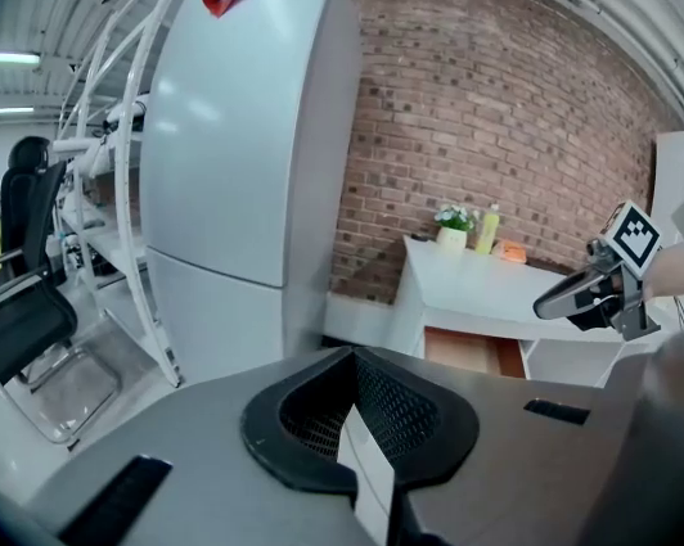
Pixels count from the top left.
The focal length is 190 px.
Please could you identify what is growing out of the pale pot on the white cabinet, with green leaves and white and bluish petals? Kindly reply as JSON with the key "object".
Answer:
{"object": "flowers"}
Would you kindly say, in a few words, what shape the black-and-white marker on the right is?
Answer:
Square
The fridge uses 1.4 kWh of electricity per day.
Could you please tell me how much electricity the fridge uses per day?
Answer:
1.4 kWh
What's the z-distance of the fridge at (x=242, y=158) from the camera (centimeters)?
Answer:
30.4
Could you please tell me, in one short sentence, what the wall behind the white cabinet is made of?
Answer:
The wall is made of brick.
